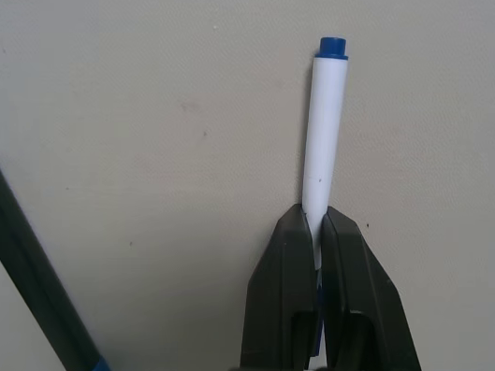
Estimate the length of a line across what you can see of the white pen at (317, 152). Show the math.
Real span ≈ 1.1 cm
Edge pixels: (304, 151), (335, 154)
Apparent span = sqrt((335 - 304)^2 + (154 - 151)^2) = 31 px
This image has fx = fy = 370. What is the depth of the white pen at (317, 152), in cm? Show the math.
Depth = focal length * real span / apparent span = 370 * 1.1 / 31 = 13.1 cm
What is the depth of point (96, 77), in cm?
12.1
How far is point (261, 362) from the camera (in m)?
0.070
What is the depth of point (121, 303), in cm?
14.7
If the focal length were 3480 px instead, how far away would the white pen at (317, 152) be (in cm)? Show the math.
Depth = focal length * real span / apparent span = 3480 * 1.1 / 31 = 123.5 cm
